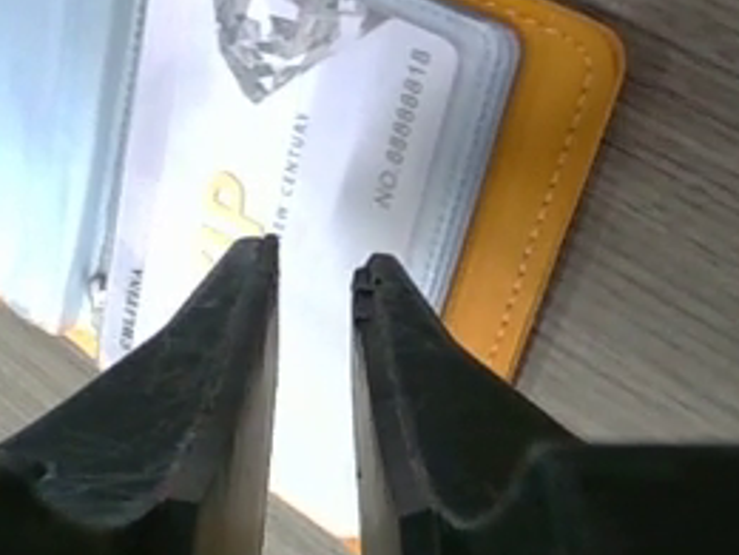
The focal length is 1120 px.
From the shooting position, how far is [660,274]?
15.4 cm

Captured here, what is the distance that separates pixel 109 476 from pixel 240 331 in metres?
0.037

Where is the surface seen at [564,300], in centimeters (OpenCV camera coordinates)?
(2.8, 0.3, 16.4)

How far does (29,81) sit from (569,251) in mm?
103

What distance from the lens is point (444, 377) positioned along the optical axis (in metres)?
0.099

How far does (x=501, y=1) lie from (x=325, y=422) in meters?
0.077

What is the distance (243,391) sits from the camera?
100 mm

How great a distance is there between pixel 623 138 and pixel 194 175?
7.0cm

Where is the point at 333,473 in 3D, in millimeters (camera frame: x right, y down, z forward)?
(-6, 33, 193)

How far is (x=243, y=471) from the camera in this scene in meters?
0.104

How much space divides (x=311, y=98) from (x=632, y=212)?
0.049 metres

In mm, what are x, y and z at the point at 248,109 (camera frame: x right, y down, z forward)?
(-19, -26, 170)

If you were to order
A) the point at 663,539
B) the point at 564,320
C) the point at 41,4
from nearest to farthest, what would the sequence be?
the point at 663,539
the point at 564,320
the point at 41,4

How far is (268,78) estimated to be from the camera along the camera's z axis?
16.6 centimetres

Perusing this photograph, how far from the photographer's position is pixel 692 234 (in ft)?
0.492

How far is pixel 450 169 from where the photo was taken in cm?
15.7

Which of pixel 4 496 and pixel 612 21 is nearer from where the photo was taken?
pixel 4 496

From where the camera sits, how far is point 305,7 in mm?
158

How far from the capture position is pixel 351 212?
16.8cm

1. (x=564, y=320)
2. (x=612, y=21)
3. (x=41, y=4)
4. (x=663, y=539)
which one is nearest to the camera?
(x=663, y=539)

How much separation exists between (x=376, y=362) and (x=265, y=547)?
0.411ft

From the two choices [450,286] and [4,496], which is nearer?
[4,496]

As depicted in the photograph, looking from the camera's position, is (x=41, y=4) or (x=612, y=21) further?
(x=41, y=4)
